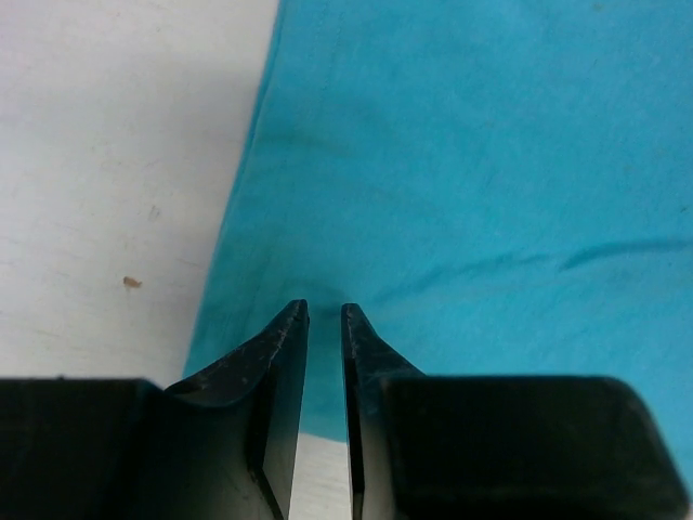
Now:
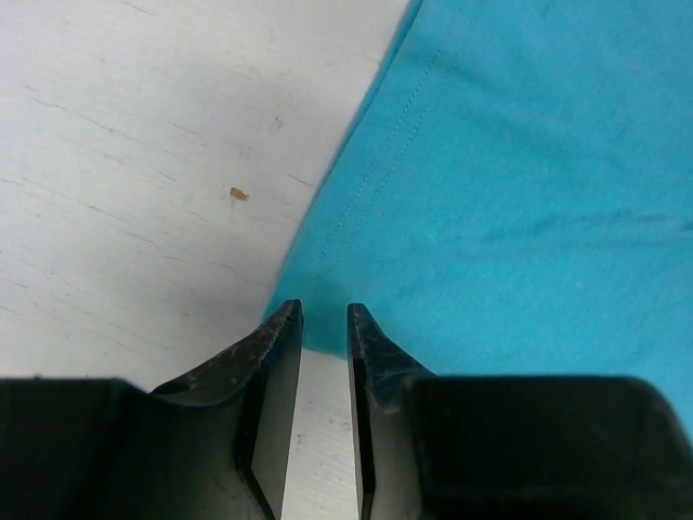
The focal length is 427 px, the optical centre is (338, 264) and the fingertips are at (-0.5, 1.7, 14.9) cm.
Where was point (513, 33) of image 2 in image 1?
[364, 102]
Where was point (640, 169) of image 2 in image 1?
[514, 214]
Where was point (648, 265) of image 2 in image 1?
[539, 304]
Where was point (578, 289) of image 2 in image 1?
[477, 334]
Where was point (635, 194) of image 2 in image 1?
[513, 238]
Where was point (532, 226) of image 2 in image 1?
[420, 281]
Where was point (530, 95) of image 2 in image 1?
[393, 158]
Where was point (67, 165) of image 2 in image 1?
out of view
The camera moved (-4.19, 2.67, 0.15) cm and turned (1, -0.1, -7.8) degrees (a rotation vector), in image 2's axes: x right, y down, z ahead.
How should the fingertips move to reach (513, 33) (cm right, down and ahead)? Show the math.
Match in image 1: (364, 102)
Lens distortion: small
With the camera's turn undone = (364, 102) rotated by (-1, 0.1, 7.8) degrees = (386, 115)
Shift in x = 386 - 513 = -127 px
Pixels from centre = 386 - 338 = 48 px
Depth = (focal length * move right - pixels from centre * move ahead) / shift = (427 * (-4.19) - 48 * 0.15) / (-127) = (-1789.13 - 7.2) / (-127) = -1796.33 / (-127) = 14.1 cm
Right of the camera = (x - centre x) * depth / focal length = (513 - 338) * 14.1 / 427 = 5.8 cm
Down from the camera = (y - centre y) * depth / focal length = (33 - 264) * 14.1 / 427 = -7.6 cm
Offset = (right, down, depth) - fingertips = (5.8, -7.6, 14.1) - (-0.5, 1.7, 14.9) = (6.3, -9.3, -0.8) cm
Between the fingers? no
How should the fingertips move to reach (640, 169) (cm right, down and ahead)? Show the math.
Match in image 1: (514, 214)
Lens distortion: small
With the camera's turn undone = (514, 214) rotated by (-1, 0.1, 7.8) degrees = (519, 246)
Shift in x = 519 - 640 = -121 px
Pixels from centre = 519 - 338 = 181 px
Depth = (focal length * move right - pixels from centre * move ahead) / shift = (427 * (-4.19) - 181 * 0.15) / (-121) = (-1789.13 - 27.15) / (-121) = -1816.28 / (-121) = 15.0 cm
Right of the camera ~ 10.8 cm
Down from the camera ~ -3.4 cm
Offset = (right, down, depth) - fingertips = (10.8, -3.4, 15.0) - (-0.5, 1.7, 14.9) = (11.3, -5.1, 0.1) cm
Between the fingers? no
